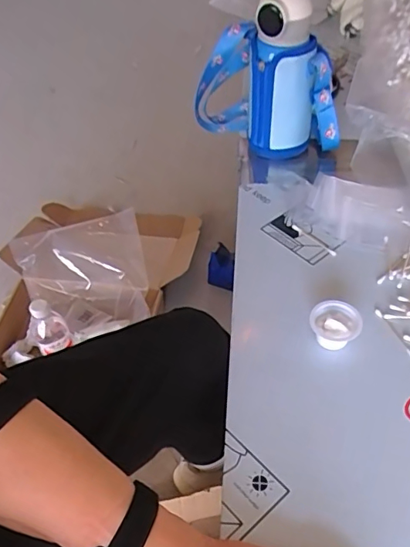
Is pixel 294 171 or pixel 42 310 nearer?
pixel 294 171

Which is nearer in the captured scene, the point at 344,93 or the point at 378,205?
the point at 378,205

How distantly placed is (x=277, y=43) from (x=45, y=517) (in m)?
0.592

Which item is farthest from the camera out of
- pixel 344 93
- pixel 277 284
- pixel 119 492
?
pixel 344 93

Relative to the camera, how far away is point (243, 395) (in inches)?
18.64

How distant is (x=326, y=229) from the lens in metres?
0.627

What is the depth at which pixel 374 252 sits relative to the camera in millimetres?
592

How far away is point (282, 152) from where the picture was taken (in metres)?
0.742

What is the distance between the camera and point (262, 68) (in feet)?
2.183

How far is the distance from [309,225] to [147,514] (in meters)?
0.423

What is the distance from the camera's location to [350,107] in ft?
2.094

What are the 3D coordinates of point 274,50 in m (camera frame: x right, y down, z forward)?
(0.092, -0.282, 0.650)

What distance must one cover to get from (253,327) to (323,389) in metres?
0.109

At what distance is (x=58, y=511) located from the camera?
0.303 meters

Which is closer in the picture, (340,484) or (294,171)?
(340,484)

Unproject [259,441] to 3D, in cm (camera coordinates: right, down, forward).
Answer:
(5.1, 15.8, 43.5)

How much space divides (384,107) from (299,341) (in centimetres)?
33.8

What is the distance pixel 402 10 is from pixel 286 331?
0.490 m

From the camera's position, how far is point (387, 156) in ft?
2.246

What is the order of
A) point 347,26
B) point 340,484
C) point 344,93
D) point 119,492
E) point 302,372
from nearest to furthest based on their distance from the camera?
point 119,492 → point 340,484 → point 302,372 → point 344,93 → point 347,26

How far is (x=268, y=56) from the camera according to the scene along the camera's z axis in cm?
66.1

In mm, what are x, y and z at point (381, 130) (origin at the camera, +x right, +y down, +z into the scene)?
(218, -173, 598)

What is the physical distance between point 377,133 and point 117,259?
2.131 feet
